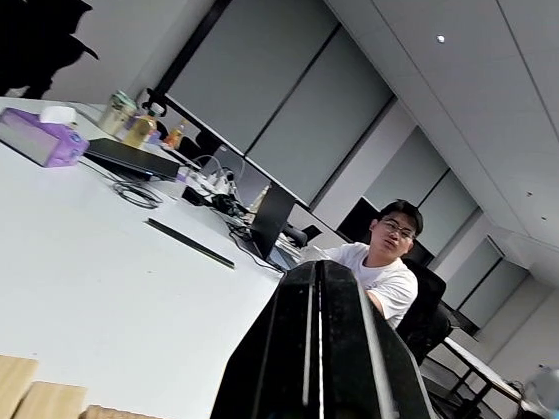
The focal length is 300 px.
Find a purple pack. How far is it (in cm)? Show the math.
Position in the image: (51, 144)
Opposite edges: (28, 156), (48, 123)
Size in pixels = √((48 - 28)² + (156 - 123)²) = 39 px
True size ≈ 6.8 cm
Depth = focal length × true size / size in pixels = 300 × 6.8 / 39 = 52.3 cm
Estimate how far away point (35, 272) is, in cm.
32.4
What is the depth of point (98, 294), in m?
0.36
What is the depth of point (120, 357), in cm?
30.4
